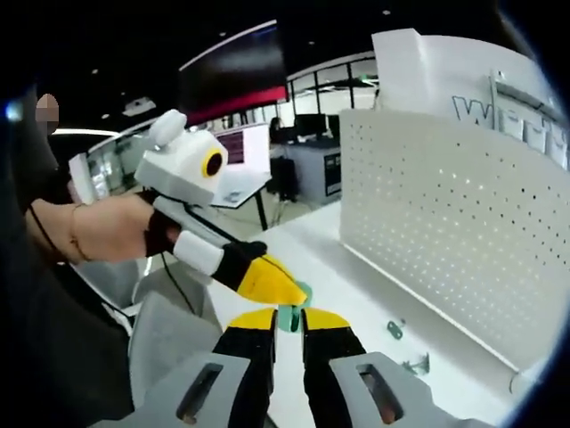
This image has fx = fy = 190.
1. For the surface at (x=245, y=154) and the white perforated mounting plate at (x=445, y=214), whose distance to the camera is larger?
Probably the surface at (x=245, y=154).
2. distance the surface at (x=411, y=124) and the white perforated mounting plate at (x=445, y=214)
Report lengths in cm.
Estimated: 16.4 centimetres.
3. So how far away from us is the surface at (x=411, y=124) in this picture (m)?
The camera is 0.240 metres from the surface at (x=411, y=124).
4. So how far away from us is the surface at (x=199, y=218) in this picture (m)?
Close to 0.147 metres.
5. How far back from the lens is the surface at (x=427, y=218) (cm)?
It's about 27.6 centimetres away.
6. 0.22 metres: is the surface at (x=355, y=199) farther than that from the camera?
Yes.
